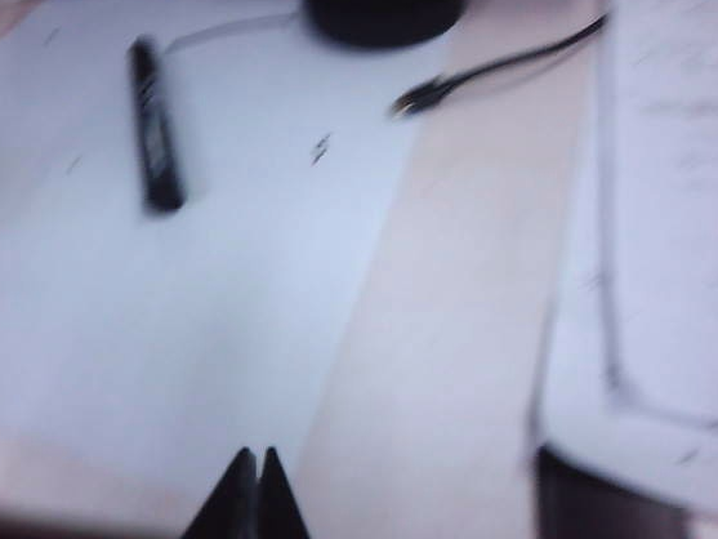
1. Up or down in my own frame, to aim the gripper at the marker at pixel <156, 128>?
down
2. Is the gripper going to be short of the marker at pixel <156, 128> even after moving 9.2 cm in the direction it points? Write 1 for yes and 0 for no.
1
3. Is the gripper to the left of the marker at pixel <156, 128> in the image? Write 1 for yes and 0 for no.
0
